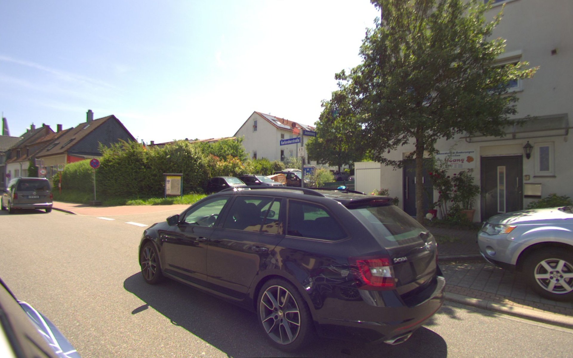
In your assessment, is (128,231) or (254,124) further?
(254,124)

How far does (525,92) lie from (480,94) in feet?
14.4

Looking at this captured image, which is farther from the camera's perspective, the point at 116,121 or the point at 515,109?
the point at 116,121

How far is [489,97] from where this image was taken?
18.6 feet

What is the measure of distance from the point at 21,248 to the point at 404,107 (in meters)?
8.91

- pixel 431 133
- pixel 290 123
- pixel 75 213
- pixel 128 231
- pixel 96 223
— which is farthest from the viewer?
pixel 290 123

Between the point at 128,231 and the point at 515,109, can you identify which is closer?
the point at 515,109

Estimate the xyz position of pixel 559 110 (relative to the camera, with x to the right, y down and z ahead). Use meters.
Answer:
(7.65, -1.81, 8.22)

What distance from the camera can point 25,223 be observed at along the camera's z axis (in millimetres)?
11245

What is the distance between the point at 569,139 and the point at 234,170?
20086 millimetres

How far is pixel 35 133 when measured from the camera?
5159 cm

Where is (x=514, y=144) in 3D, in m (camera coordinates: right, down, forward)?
(6.97, -0.97, 8.94)

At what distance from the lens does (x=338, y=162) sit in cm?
4295

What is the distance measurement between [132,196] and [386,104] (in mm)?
18140

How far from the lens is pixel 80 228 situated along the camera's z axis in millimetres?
9909

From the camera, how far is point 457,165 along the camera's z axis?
982 centimetres

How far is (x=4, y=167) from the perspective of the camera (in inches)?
1853

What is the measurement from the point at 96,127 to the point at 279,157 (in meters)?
26.6

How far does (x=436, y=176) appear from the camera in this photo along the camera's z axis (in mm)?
9151

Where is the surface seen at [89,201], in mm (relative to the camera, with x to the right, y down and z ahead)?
(-12631, 1486, 19507)

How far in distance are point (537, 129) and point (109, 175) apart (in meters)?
21.6

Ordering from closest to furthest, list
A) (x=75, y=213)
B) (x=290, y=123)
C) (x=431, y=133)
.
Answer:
(x=431, y=133) < (x=75, y=213) < (x=290, y=123)

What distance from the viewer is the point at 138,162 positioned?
19756 millimetres
